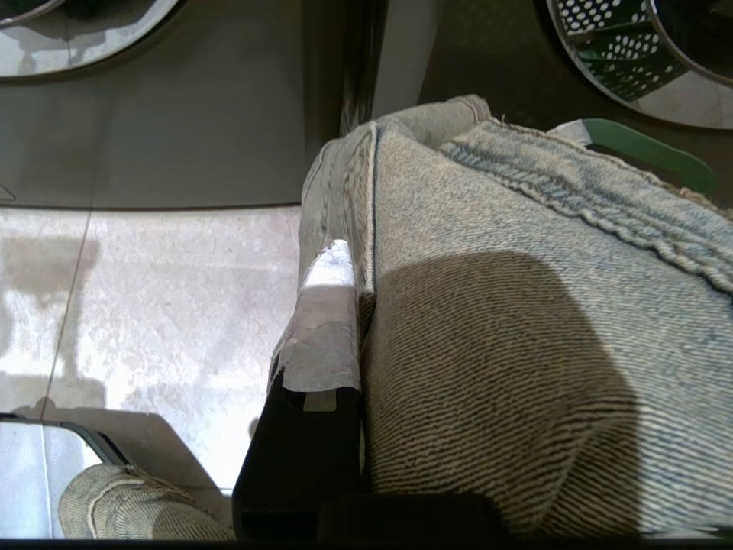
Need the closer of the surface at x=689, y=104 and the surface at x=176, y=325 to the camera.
The surface at x=689, y=104 is nearer.

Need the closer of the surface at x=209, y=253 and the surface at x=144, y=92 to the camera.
The surface at x=144, y=92 is nearer.

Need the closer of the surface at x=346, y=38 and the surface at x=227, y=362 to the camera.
The surface at x=346, y=38 is nearer.

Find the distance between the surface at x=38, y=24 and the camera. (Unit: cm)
Approximately 40.8 cm.

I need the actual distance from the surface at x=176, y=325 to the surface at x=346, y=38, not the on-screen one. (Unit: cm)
Somewhere around 43.7 cm.

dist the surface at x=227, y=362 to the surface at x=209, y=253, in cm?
About 16.6 cm apart.

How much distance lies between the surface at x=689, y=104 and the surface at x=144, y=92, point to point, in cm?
Just about 53.6 cm.

